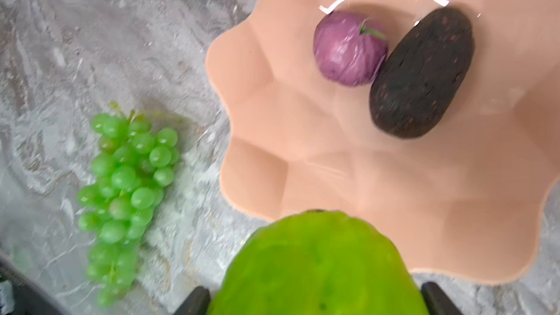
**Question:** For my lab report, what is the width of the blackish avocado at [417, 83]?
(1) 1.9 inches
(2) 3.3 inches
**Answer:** 1

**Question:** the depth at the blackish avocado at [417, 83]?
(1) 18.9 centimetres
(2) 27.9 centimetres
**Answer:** 1

